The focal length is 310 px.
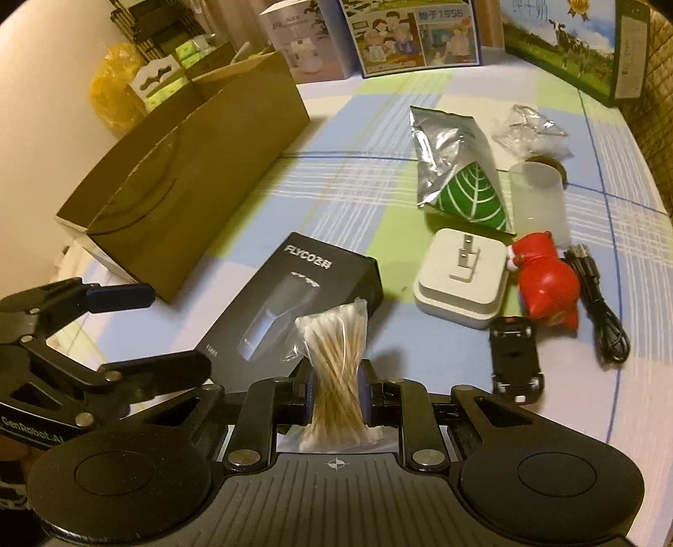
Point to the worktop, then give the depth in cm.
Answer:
(345, 138), 38.3 cm

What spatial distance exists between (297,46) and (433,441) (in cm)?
64.4

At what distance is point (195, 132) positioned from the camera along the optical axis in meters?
0.277

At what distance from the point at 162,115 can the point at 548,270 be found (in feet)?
1.855

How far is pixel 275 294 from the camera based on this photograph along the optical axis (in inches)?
8.49

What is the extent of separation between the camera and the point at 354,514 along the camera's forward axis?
42mm

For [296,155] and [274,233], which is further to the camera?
[296,155]

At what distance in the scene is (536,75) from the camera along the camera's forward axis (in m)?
0.364

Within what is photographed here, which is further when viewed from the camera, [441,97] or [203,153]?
[441,97]

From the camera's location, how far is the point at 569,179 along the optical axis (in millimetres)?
245

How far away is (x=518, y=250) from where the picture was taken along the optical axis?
0.645 ft

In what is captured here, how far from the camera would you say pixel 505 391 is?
0.155 metres

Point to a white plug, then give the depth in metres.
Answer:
(461,278), 0.196 metres

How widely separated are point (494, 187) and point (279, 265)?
0.194 m

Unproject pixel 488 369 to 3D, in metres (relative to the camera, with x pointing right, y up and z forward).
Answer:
(0.102, -0.052, 0.188)

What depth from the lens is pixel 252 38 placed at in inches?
53.47

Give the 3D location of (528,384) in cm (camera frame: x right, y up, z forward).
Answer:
(11.2, -5.4, 15.3)

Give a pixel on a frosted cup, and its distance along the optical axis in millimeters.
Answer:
(538,197), 244 millimeters

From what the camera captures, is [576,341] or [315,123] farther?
[315,123]

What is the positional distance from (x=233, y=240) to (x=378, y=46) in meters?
0.419
